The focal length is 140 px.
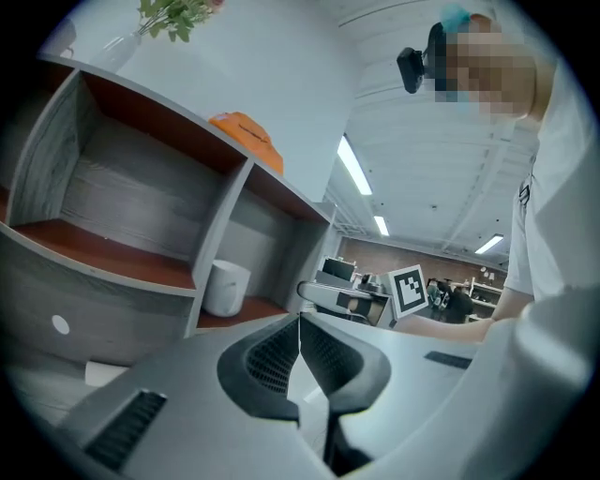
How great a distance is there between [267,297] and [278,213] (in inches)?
10.52

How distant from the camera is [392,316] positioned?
0.157m

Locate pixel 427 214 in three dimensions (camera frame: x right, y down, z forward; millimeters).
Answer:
(2896, -600, 2597)

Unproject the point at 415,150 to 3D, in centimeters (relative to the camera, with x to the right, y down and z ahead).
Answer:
(156.4, -122.8, 142.0)

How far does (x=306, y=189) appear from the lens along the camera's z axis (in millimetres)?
482

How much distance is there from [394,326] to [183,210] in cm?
41.2

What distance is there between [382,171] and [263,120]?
2514mm

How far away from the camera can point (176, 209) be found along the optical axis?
0.223 m

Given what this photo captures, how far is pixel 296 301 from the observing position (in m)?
0.375

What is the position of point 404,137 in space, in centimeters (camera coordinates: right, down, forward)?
(132.8, -132.5, 133.5)

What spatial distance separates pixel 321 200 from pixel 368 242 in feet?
16.549

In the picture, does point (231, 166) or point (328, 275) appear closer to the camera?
point (231, 166)

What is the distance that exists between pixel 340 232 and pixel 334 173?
3.151 m

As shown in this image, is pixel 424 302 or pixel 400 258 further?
pixel 400 258

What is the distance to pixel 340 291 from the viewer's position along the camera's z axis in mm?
185

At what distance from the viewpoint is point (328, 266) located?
106.30 inches

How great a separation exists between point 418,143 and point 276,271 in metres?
2.277

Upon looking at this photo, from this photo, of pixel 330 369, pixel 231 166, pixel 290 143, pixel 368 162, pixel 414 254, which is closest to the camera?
pixel 330 369

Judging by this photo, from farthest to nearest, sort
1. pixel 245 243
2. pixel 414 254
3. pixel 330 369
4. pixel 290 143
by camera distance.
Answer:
pixel 414 254 > pixel 290 143 > pixel 245 243 > pixel 330 369

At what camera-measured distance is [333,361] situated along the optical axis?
0.060 m

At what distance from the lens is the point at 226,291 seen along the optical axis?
0.742 ft

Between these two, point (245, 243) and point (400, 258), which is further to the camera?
point (400, 258)

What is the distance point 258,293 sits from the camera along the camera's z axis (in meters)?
0.404
